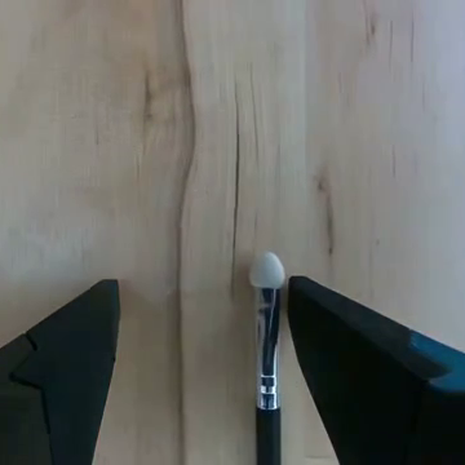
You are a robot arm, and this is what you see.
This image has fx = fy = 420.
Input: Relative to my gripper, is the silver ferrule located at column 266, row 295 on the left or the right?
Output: Right
